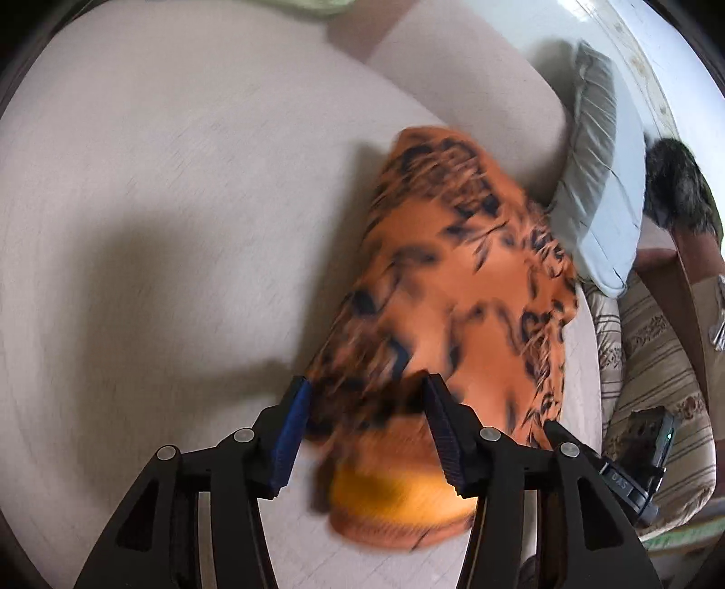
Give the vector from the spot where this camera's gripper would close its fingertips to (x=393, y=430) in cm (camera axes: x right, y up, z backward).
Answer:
(1.6, -2.7, 0.6)

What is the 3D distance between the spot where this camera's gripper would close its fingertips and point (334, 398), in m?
0.02

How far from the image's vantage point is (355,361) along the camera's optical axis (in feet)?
0.44

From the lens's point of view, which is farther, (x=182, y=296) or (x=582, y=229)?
(x=582, y=229)

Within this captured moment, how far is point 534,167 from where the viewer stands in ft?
1.58

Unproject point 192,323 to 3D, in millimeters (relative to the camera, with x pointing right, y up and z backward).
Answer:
(-92, -12, -133)

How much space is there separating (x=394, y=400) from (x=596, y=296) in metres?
0.71

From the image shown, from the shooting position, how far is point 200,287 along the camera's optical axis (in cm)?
14.1

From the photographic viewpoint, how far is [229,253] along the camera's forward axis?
0.510 feet

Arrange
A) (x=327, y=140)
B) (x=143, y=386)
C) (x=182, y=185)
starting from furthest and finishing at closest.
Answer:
(x=327, y=140)
(x=182, y=185)
(x=143, y=386)

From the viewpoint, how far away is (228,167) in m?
0.17

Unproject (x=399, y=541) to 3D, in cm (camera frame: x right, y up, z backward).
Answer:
(2.2, -13.4, -11.3)

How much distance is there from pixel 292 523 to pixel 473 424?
4.91 inches

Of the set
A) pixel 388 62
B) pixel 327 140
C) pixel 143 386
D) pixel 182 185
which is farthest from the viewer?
pixel 388 62

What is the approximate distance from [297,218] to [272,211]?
2.0cm

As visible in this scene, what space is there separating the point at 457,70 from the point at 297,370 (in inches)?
21.16

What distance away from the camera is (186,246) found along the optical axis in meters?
0.14

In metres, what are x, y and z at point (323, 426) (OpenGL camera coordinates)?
(-0.019, -0.062, -0.130)

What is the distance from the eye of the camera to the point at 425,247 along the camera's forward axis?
0.16 meters

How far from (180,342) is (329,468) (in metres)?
0.11

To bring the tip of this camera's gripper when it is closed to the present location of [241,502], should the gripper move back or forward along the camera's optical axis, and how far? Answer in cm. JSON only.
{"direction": "back", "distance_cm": 8.2}

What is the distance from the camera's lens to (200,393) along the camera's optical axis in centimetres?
12.5

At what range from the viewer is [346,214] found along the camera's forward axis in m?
0.21

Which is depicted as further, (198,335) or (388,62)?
(388,62)

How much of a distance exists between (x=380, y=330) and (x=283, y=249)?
8.7cm

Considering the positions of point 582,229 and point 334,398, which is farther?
point 582,229

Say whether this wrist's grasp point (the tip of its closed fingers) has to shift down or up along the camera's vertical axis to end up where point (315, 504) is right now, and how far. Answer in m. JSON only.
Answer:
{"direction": "down", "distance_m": 0.087}
